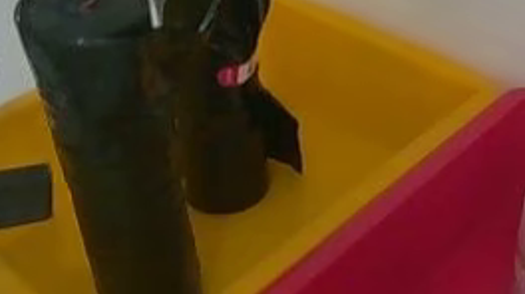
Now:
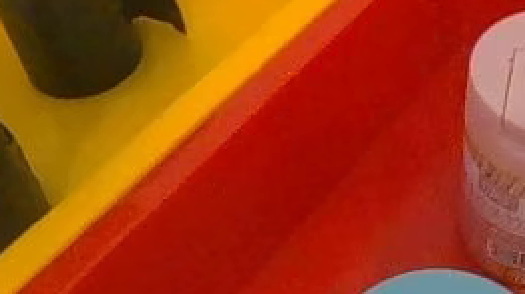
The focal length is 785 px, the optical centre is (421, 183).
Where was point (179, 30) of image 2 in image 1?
[297, 172]
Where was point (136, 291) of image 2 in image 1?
out of view
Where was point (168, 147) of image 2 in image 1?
[317, 242]
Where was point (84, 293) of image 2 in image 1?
out of view
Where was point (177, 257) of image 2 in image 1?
out of view
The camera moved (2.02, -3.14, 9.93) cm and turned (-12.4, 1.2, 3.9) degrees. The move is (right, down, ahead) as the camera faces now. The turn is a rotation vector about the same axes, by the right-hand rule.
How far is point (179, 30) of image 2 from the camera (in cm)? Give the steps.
In image 1: (297, 172)
Lens distortion: small
With the camera's turn undone = (297, 172) rotated by (12.4, -1.2, -3.9) degrees = (270, 8)
Parallax in x = 270 - 179 = 91 px
Pixels from centre = 270 - 421 = -151 px
Depth = (focal length × move right - pixels from centre × move ahead) / parallax = (785 × 2.02 - (-151) × 9.93) / 91 = (1585.7 - (-1499.43)) / 91 = 3085.13 / 91 = 33.9 cm
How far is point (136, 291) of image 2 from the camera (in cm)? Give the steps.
In image 1: out of view, so can't triangulate
Estimated depth ≈ 20.9 cm
